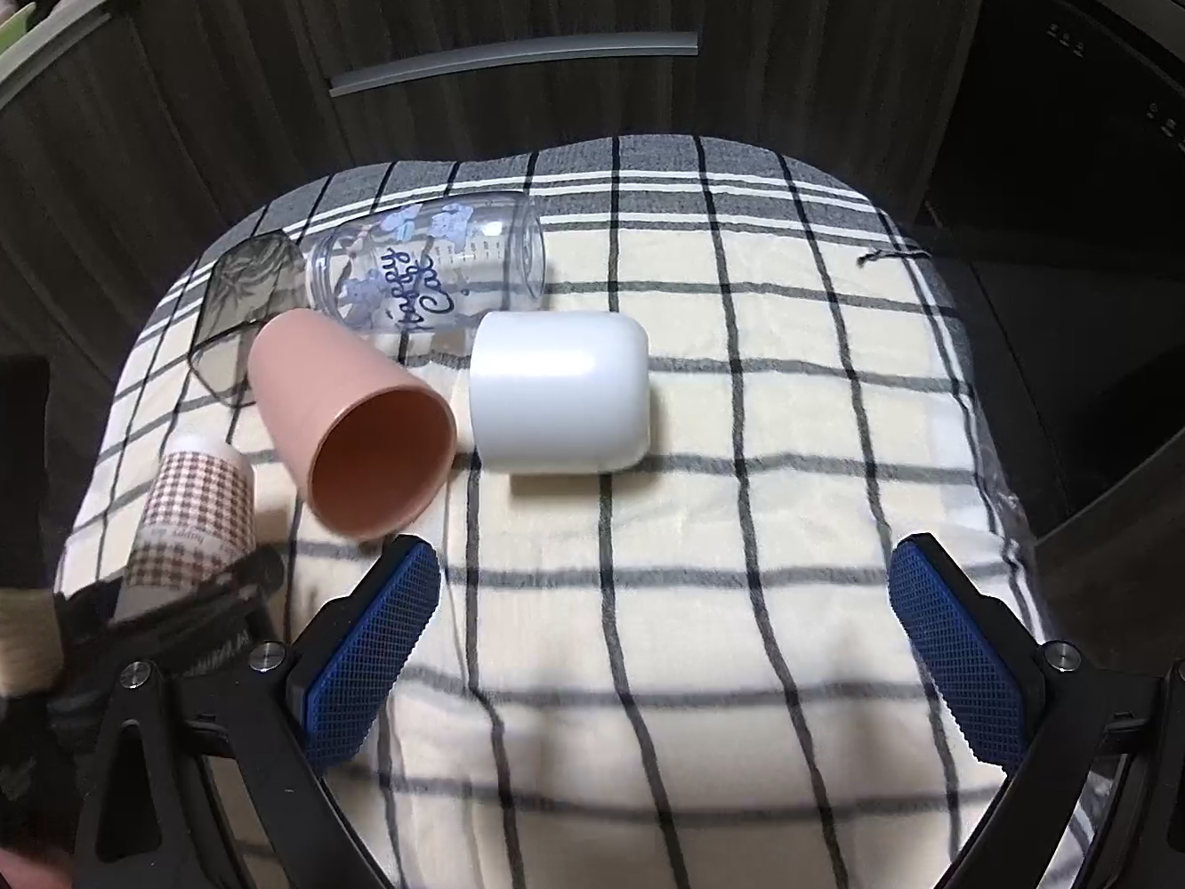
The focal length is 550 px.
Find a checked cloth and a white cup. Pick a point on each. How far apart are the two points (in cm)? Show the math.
Checked cloth: pixel (662, 705), depth ≈ 18.1 cm
White cup: pixel (558, 387), depth ≈ 19.4 cm
Gap across the image ≈ 12.6 cm
Depth gap = 19.4 - 18.1 = 1.3 cm
Distance = √(gap across the image² + depth gap²) = √(12.6² + 1.3²) = 12.7 cm
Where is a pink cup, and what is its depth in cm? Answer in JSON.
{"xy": [366, 440], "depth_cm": 22.7}
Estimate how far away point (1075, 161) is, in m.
0.45
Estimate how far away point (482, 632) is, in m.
0.20
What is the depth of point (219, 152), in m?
0.72
